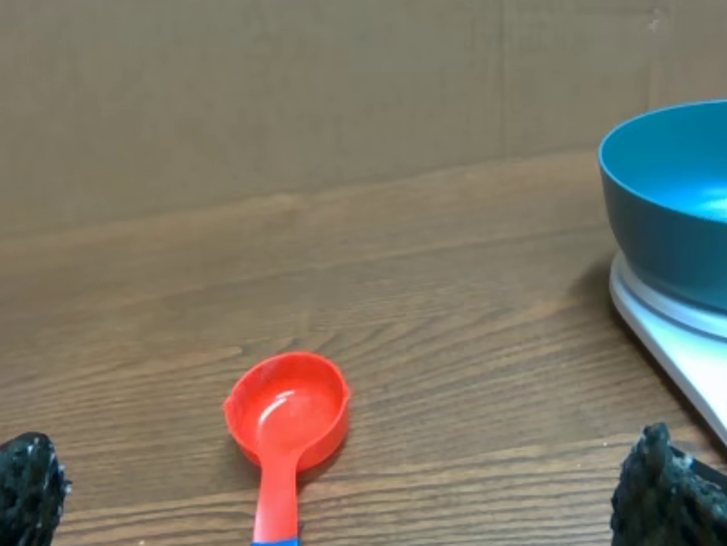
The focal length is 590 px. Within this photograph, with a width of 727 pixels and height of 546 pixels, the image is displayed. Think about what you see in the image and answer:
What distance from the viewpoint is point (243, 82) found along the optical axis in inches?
21.92

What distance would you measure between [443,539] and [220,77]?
1.491 ft

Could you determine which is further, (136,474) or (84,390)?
(84,390)

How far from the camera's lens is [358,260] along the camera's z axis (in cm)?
47.4

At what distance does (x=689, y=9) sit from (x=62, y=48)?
0.587 meters

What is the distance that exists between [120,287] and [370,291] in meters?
0.218

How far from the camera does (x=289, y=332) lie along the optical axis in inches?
16.02

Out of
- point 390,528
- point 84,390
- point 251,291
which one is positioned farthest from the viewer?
point 251,291

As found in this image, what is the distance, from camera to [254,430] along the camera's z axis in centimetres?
31.7

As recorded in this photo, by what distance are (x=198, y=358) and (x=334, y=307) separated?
100 millimetres

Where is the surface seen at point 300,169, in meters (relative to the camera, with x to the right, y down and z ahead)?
(-0.066, -0.107, 0.605)

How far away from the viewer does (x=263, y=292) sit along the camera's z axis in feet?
1.483

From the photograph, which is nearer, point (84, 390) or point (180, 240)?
point (84, 390)

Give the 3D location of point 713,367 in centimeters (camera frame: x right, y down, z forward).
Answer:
(17.4, 4.7, 29.6)

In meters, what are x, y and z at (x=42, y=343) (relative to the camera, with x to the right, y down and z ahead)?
(-0.241, 0.053, 0.437)

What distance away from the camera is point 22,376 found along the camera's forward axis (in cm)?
40.5

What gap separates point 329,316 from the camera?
1.361 feet

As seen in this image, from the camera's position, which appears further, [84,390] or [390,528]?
[84,390]

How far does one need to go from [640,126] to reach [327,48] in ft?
0.980

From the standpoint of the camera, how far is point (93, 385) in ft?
1.268

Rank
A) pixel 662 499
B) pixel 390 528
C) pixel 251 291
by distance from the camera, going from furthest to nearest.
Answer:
pixel 251 291 > pixel 390 528 > pixel 662 499

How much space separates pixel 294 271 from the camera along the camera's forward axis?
474 mm

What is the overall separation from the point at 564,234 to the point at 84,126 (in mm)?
459
